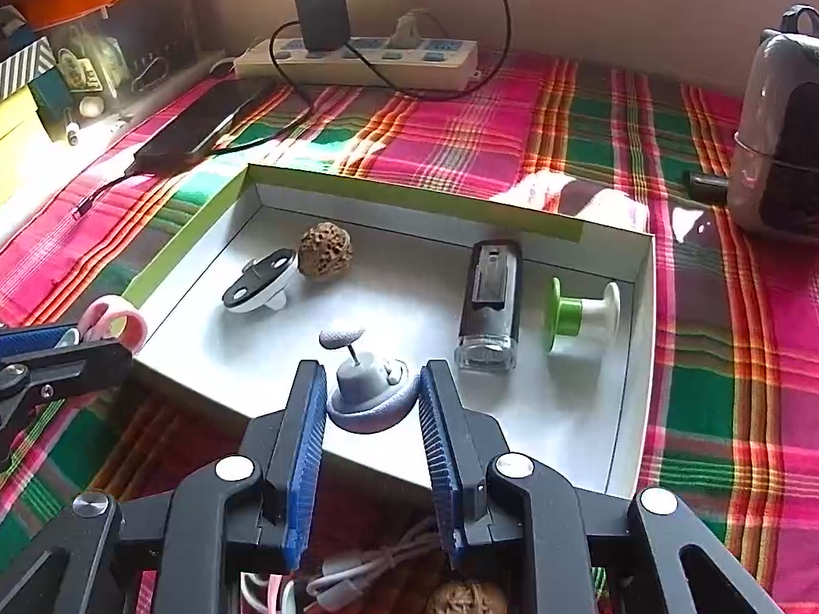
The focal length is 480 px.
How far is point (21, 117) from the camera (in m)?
0.402
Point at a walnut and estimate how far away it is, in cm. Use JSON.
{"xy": [326, 249], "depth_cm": 24.3}
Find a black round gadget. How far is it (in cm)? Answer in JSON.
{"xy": [262, 280], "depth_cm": 23.9}
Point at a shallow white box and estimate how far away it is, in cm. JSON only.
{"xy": [629, 434], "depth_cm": 15.6}
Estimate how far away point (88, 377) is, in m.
0.144
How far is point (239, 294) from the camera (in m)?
0.239
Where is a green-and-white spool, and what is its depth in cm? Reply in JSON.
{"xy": [582, 314], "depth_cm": 19.1}
